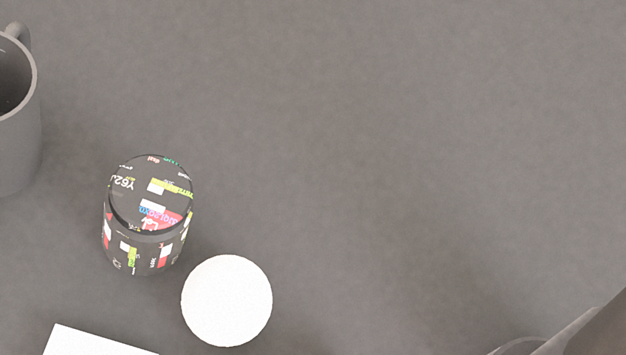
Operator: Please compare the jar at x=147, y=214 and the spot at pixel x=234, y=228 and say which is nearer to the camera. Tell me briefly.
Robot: The jar at x=147, y=214 is nearer the lens.
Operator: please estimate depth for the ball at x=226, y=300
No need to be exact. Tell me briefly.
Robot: It's about 59 cm away.
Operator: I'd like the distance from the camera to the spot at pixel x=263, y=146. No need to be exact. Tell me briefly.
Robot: Approximately 72 cm.
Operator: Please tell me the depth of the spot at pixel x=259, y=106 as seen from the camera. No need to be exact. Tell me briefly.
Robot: Somewhere near 74 cm.
